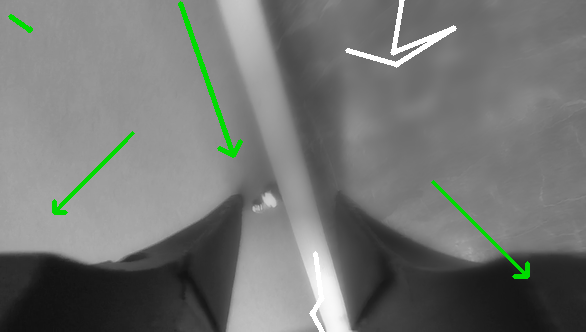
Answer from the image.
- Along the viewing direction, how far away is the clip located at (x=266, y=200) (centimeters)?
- roughly 15.7 cm
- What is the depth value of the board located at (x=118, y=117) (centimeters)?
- roughly 14.6 cm
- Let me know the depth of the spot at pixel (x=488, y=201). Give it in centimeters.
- roughly 16.7 cm
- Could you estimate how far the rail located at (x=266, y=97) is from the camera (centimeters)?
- roughly 13.6 cm
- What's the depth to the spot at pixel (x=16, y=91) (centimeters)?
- roughly 14.1 cm
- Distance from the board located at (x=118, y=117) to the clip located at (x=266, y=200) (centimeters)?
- roughly 8.4 cm
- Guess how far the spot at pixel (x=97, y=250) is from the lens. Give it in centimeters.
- roughly 17.0 cm
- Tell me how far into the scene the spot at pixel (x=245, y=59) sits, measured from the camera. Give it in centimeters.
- roughly 13.1 cm
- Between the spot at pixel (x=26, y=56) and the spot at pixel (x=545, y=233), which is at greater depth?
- the spot at pixel (x=545, y=233)
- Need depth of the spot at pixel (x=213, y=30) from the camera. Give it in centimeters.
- roughly 13.3 cm
